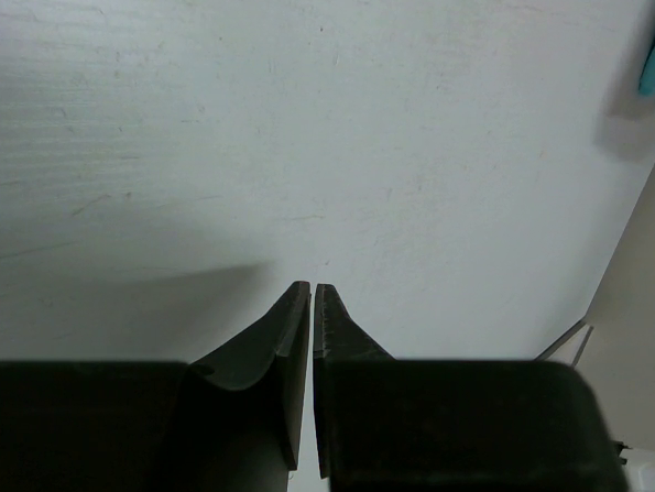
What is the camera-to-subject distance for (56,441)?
0.102ft

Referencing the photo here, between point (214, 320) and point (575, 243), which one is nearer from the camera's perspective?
point (214, 320)

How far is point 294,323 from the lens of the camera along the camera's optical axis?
10.5 cm

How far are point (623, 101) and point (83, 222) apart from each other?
0.443m

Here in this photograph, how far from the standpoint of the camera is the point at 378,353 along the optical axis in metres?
0.086

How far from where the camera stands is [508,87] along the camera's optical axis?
0.785ft

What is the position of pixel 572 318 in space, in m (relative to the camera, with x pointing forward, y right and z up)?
(0.642, 0.368, -0.109)

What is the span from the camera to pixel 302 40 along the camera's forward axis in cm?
14.0

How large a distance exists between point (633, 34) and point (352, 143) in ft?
0.993

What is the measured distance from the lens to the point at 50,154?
4.15 inches

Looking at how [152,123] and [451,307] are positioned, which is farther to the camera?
[451,307]

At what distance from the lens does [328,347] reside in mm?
89

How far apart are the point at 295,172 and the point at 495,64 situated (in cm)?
13.4

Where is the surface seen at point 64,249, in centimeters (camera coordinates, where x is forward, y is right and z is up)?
(11.7, -7.2, -0.1)

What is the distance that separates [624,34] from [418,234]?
0.807 ft

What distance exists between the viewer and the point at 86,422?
0.032 meters

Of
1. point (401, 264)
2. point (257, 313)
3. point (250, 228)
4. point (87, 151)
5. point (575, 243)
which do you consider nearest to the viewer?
point (87, 151)

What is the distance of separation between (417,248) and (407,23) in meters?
0.119

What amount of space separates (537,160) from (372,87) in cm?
19.1

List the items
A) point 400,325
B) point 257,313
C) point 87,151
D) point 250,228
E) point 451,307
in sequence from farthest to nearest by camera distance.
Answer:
point 451,307 → point 400,325 → point 257,313 → point 250,228 → point 87,151

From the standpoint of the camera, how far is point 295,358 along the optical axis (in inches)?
3.29

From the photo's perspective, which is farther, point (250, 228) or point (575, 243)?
point (575, 243)

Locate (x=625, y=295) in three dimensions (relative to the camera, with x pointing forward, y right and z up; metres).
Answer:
(0.659, 0.459, -0.076)
